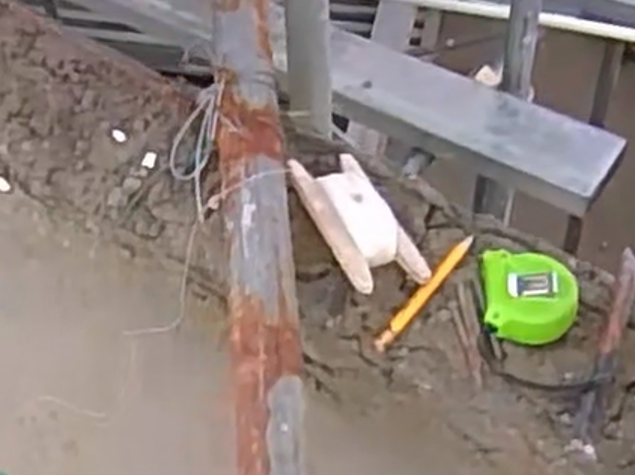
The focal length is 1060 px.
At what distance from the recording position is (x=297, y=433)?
0.667 m

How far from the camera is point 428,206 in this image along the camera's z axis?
83.0 cm

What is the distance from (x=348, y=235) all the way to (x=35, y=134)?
284 mm

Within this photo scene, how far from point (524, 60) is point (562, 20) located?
17.5 cm

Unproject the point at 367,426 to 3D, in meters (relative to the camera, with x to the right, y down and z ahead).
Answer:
(0.037, 0.137, 0.772)

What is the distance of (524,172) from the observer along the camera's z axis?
157.6 cm

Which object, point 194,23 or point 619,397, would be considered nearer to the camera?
point 619,397

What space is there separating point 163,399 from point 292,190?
30.8cm

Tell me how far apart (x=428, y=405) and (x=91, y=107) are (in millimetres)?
384

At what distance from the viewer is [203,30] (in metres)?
1.887

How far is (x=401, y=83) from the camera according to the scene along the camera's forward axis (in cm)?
170.7

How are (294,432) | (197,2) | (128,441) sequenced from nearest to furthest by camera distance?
(294,432), (128,441), (197,2)

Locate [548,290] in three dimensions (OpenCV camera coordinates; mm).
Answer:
(161, 37, 733)

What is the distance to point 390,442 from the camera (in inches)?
30.47

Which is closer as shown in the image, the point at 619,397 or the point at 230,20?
the point at 619,397

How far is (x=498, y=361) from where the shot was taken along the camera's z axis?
28.85 inches

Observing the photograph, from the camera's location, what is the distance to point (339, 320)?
2.485ft

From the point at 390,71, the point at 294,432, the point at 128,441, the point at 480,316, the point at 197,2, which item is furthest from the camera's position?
the point at 197,2

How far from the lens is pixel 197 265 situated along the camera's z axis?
2.631ft

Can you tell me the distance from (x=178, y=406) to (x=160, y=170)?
0.900ft

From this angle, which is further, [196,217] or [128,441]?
[128,441]

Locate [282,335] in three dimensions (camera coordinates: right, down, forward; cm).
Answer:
(-2.3, 6.4, 69.5)

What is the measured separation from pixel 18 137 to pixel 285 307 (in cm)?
29.8
